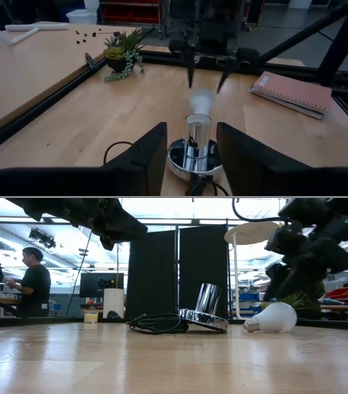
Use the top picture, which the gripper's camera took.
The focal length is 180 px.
the socket at pixel 196,147 L/R	right
the socket at pixel 196,147 camera distance	27.6 cm
